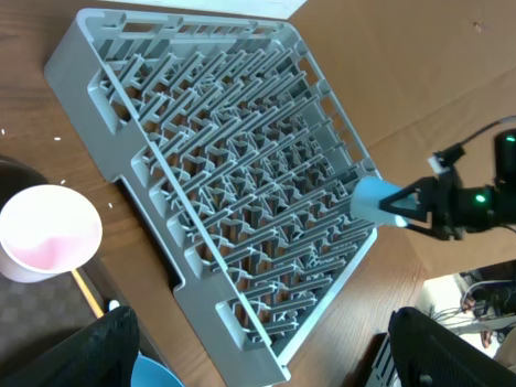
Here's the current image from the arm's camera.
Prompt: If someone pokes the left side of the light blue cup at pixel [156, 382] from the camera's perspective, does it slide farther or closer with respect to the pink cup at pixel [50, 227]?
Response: farther

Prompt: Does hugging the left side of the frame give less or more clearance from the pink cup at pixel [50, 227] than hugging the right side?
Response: less

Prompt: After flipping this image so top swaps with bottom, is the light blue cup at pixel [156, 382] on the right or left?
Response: left

